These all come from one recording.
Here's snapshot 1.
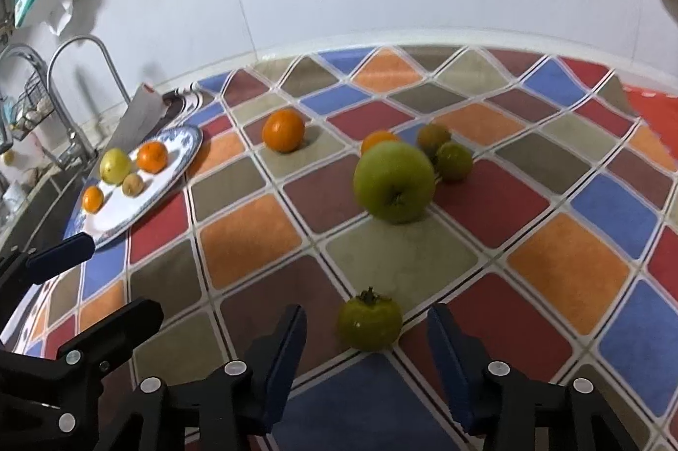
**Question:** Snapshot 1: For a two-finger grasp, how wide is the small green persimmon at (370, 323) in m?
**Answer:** 0.029

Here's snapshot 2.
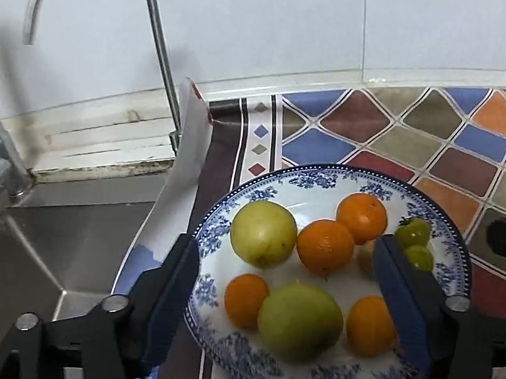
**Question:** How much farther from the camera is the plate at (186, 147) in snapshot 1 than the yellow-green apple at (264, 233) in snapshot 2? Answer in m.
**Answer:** 0.088

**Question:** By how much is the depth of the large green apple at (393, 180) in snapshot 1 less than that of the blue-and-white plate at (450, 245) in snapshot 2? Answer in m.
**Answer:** 0.066

